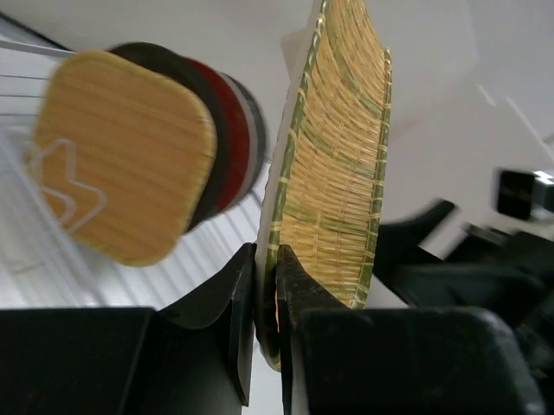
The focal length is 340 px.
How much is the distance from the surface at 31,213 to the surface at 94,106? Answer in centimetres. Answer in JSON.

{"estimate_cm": 15.0}

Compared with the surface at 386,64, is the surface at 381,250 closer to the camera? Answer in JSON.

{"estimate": false}

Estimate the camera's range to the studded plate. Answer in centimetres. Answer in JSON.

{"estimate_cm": null}

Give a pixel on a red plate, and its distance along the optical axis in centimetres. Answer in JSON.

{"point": [238, 147], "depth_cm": 41.4}

